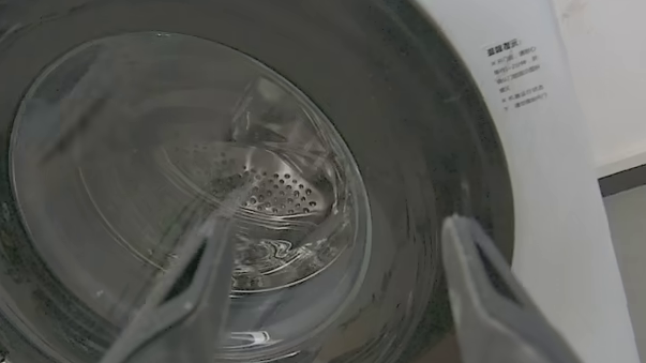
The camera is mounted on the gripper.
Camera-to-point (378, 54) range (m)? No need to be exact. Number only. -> 0.32
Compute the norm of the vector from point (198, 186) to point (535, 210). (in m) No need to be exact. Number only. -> 0.29
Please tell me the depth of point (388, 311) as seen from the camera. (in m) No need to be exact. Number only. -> 0.42
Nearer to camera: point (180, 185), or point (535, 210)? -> point (535, 210)
